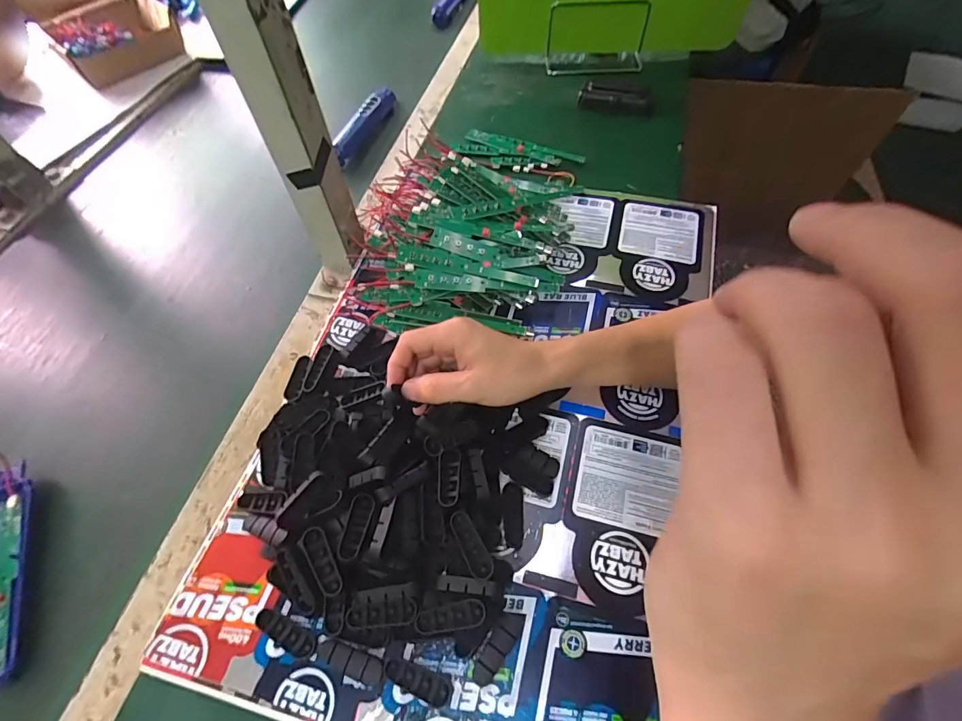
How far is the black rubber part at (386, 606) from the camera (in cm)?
30.9
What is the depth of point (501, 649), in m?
0.302
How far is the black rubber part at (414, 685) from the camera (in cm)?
30.0
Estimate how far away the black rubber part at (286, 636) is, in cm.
31.6
